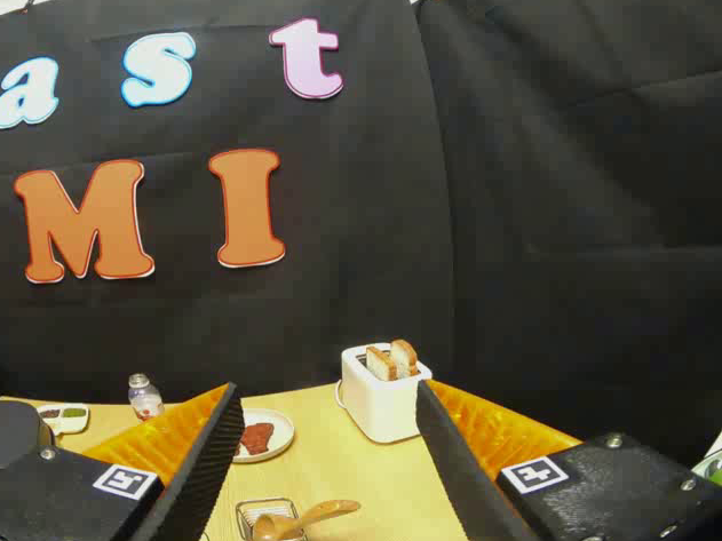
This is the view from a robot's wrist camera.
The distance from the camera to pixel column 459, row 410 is 12.5 cm.
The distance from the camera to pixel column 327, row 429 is 69.2 cm.
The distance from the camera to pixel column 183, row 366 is 83.4 cm.
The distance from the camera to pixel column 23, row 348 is 66.3 cm.
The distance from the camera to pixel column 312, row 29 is 79.2 cm.
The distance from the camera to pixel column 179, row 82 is 70.3 cm.
